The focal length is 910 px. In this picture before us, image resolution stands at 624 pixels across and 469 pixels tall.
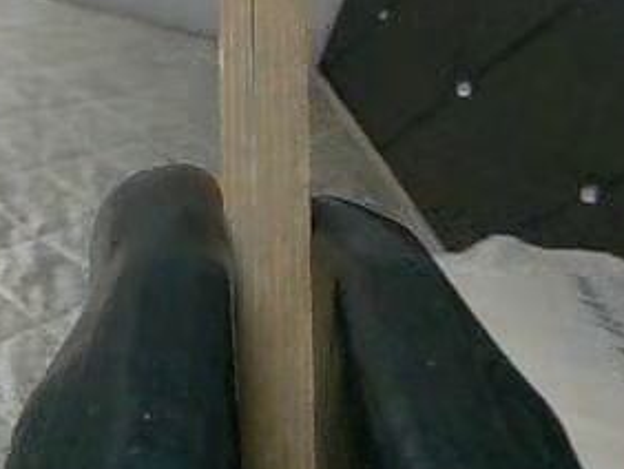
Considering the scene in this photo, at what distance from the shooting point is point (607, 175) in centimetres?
90.7

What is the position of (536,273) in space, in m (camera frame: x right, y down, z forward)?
(0.180, 0.030, 0.768)

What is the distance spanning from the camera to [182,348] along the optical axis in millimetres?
64

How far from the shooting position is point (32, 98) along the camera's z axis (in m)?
1.018

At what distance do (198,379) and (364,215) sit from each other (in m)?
0.030

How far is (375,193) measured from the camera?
3.828ft

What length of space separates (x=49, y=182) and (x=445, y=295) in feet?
2.791

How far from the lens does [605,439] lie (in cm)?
58.7

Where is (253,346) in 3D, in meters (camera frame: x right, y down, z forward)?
(-0.005, 0.009, 0.076)

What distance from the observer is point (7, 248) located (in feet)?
2.499

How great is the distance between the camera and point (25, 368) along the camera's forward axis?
0.652m

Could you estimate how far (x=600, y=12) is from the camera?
946 mm

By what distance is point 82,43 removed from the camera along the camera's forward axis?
1213 millimetres

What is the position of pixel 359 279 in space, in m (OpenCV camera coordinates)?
(0.004, 0.004, 0.076)
